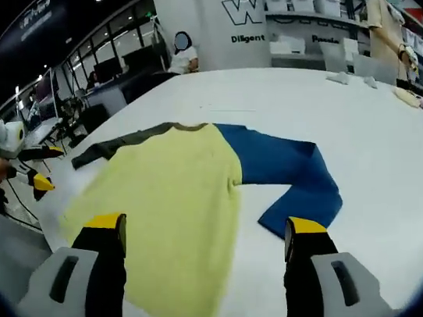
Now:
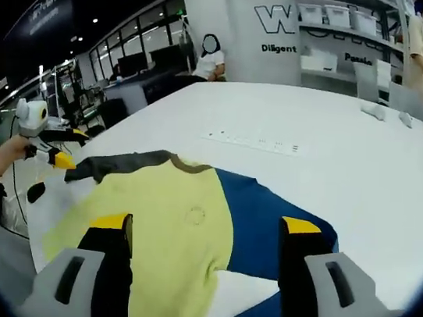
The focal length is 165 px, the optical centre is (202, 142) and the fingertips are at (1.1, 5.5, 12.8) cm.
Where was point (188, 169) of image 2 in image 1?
[191, 128]
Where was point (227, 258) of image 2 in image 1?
[240, 176]
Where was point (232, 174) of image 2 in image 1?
[226, 125]
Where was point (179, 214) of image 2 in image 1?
[190, 159]
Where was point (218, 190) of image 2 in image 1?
[218, 136]
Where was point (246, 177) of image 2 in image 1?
[237, 125]
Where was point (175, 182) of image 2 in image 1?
[182, 139]
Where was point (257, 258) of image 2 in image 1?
[264, 171]
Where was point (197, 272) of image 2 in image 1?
[221, 190]
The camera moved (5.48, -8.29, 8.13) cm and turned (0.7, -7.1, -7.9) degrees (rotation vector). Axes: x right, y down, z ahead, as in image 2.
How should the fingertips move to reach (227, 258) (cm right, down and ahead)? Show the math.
Same point in image 1: (240, 176)
Lens distortion: too large to triangulate
Estimated depth ≈ 17.4 cm
Right of the camera ≈ 3.2 cm
Down from the camera ≈ 15.1 cm
From the fingertips = (right, down, depth) − fingertips = (3.2, 15.1, 17.4) − (1.1, 5.5, 12.8) = (2.1, 9.6, 4.6) cm
Between the fingers? no
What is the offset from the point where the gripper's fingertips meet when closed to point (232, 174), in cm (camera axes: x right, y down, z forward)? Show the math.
Same point in image 1: (226, 125)
Lens distortion: small
With the camera's turn undone = (226, 125) rotated by (-0.7, 7.1, 7.9) degrees = (249, 132)
Parallax in y = 132 − 174 = -42 px
Pixels from centre = 132 − 142 = -10 px
Depth = (focal length × move down − pixels from centre × move ahead) ÷ parallax = (165 × (-8.29) − (-10) × 8.13) ÷ (-42) = (-1367.85 − (-81.3)) ÷ (-42) = -1286.55 ÷ (-42) = 30.6 cm
Right of the camera = (x − centre x) × depth ÷ focal length = (232 − 202) × 30.6 ÷ 165 = 5.6 cm
Down from the camera = (y − centre y) × depth ÷ focal length = (174 − 142) × 30.6 ÷ 165 = 5.9 cm
From the fingertips = (right, down, depth) − fingertips = (5.6, 5.9, 30.6) − (1.1, 5.5, 12.8) = (4.5, 0.4, 17.8) cm
Between the fingers? no
